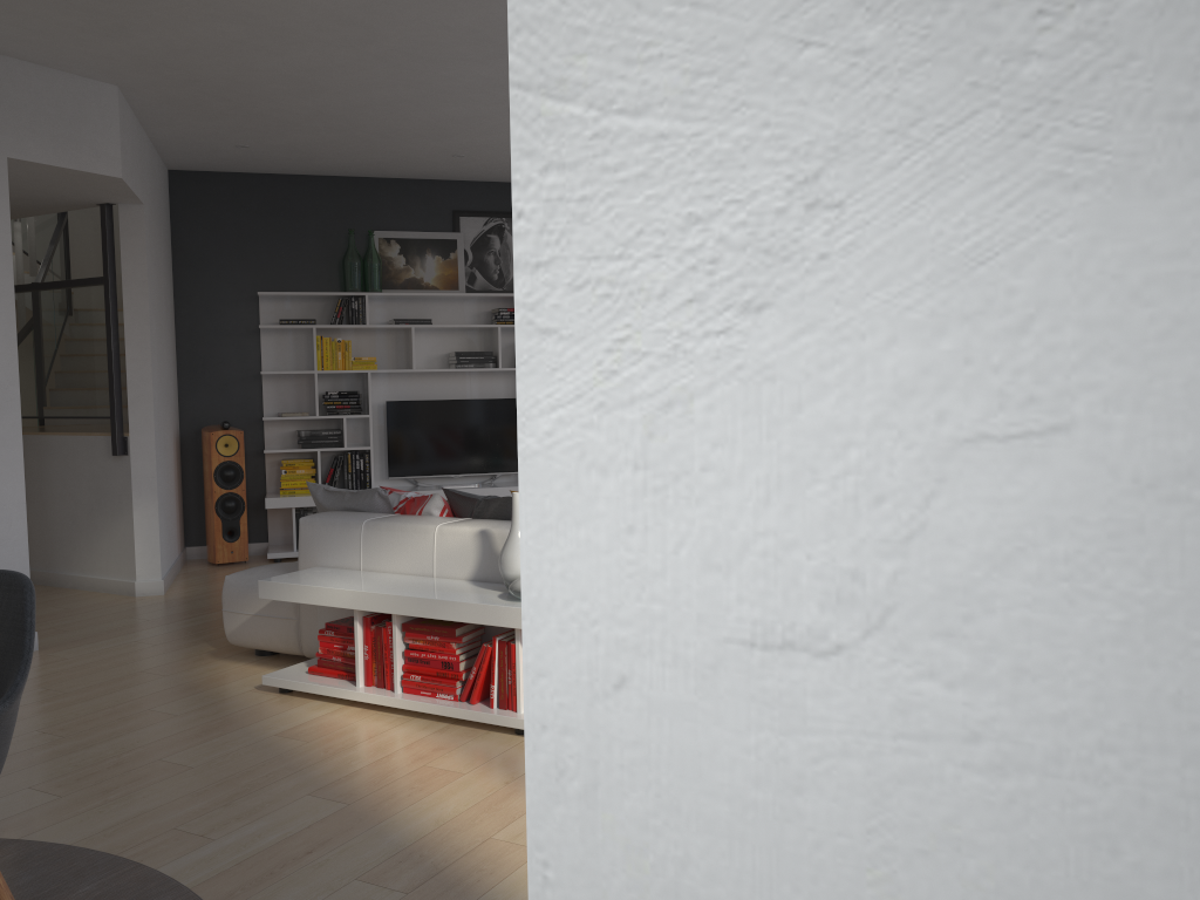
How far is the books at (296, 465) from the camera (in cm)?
817.2
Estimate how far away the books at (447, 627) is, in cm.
424.6
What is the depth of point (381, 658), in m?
4.38
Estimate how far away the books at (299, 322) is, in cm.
806.4
